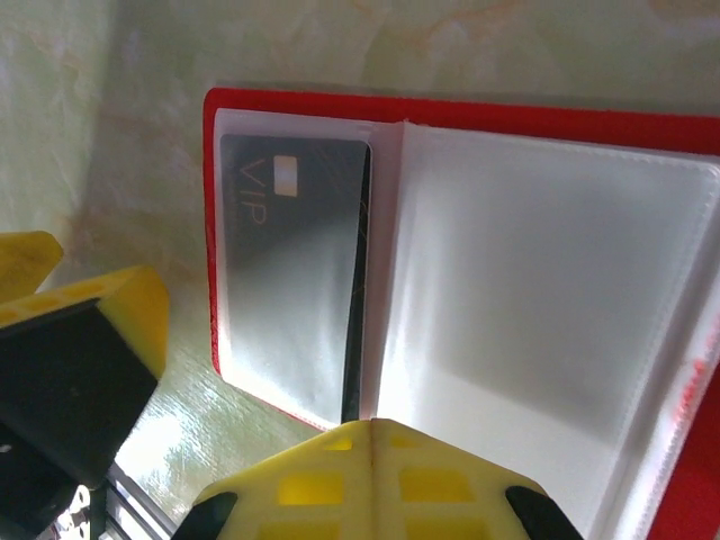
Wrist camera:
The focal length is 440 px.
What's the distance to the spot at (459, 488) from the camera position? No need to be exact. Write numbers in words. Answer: Seven centimetres
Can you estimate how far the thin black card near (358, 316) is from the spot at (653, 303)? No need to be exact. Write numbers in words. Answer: Seven centimetres
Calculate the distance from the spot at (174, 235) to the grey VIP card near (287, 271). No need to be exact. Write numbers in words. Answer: Seven centimetres
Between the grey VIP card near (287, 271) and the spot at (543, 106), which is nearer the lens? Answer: The spot at (543, 106)
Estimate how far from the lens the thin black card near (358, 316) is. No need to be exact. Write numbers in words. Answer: Thirteen centimetres
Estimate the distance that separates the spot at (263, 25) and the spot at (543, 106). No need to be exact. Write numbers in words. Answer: Nine centimetres
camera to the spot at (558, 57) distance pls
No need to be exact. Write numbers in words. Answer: Nine centimetres
